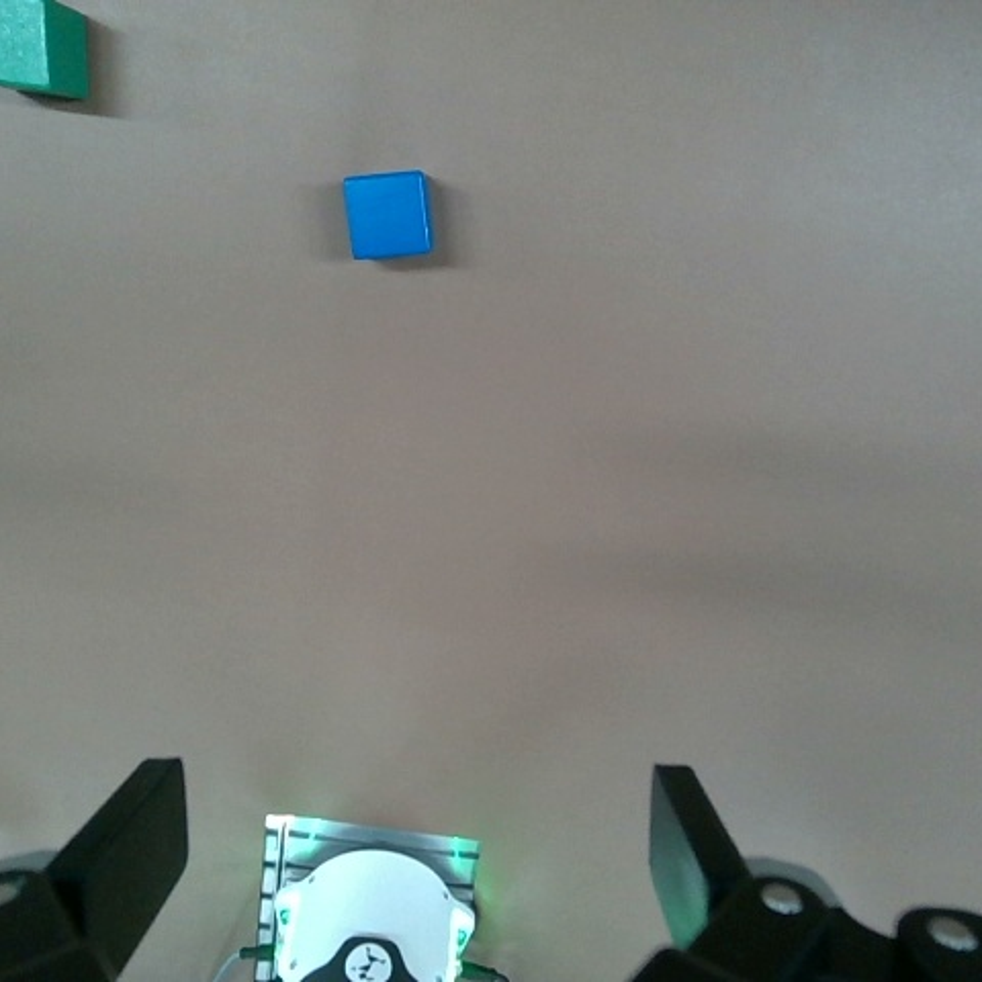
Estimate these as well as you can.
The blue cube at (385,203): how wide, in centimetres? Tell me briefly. Roughly 5 cm.
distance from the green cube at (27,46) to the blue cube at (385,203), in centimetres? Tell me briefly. Around 22 cm, point to point.
